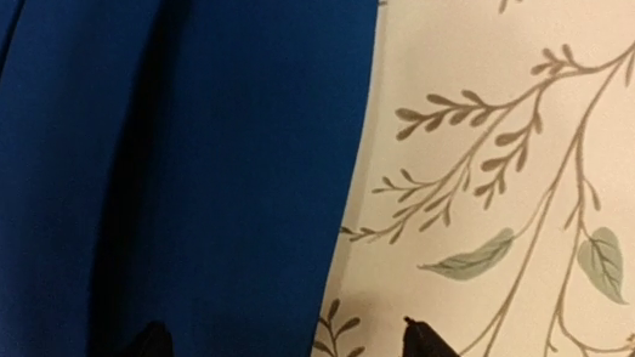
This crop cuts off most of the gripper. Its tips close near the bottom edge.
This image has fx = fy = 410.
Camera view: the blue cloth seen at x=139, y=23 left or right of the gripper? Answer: left
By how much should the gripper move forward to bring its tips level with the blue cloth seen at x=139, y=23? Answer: 4.8 cm
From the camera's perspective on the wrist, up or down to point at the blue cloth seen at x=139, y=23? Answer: up
